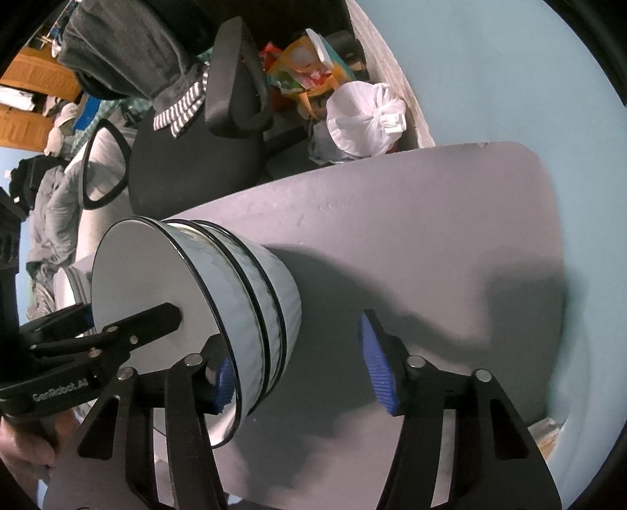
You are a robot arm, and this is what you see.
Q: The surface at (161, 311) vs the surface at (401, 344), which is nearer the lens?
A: Should be the surface at (401, 344).
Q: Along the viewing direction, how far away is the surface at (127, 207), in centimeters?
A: 89.1 cm, roughly.
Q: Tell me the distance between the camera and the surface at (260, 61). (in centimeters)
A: Maybe 37.3 cm.
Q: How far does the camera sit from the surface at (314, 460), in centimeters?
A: 16.7 cm, roughly.
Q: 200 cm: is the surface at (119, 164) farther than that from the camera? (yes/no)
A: No.
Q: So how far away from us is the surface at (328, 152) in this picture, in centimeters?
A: The surface at (328, 152) sits about 58.8 cm away.
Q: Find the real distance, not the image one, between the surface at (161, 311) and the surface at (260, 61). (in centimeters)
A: Estimated: 50.1 cm.
